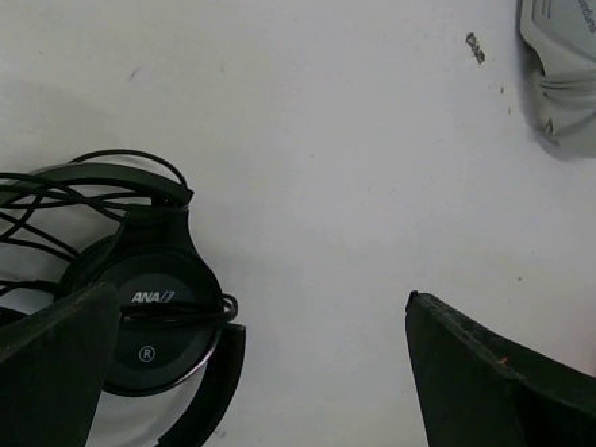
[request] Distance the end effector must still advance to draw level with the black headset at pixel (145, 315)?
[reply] ~1.2 in
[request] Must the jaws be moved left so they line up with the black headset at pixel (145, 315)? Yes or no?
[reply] yes
